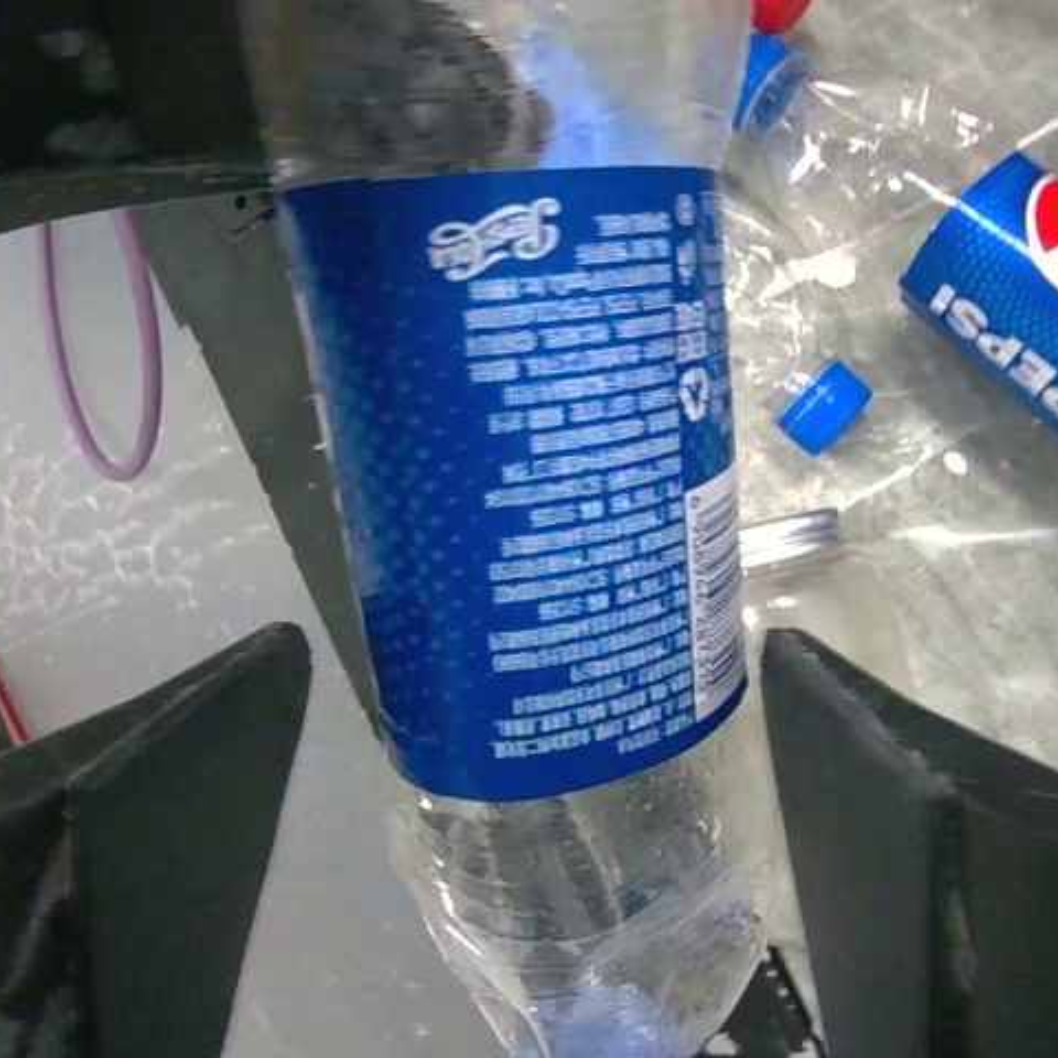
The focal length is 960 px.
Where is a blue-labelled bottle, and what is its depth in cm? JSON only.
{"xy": [499, 131], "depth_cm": 10.7}
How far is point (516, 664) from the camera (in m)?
0.118
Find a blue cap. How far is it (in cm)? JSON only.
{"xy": [838, 395], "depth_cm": 31.1}
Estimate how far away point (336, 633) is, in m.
0.410
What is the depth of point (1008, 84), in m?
0.314
